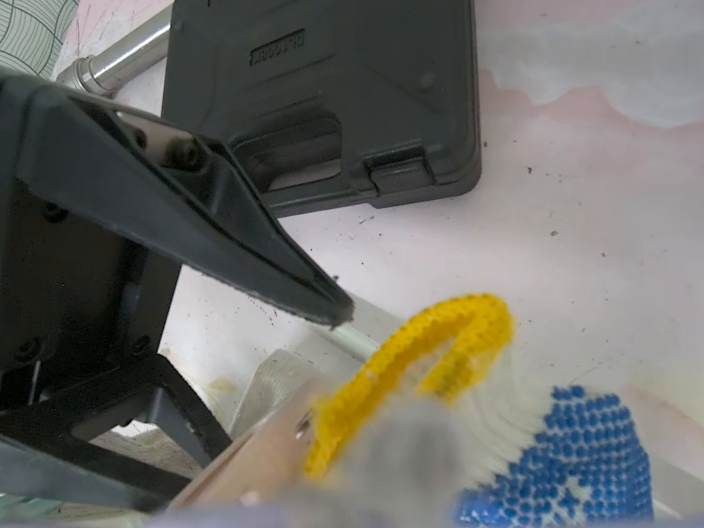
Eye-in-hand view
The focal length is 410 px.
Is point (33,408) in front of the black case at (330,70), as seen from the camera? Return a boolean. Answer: True
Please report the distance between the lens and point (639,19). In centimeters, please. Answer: Point (639,19) sits about 25.0 centimeters away.
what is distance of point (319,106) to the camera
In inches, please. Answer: Somewhere near 9.8 inches.
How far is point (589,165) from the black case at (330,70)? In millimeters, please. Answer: 154 millimeters
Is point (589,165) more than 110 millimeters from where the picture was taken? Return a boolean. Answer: True
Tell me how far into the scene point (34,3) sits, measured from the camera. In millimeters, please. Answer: Approximately 531 millimeters.
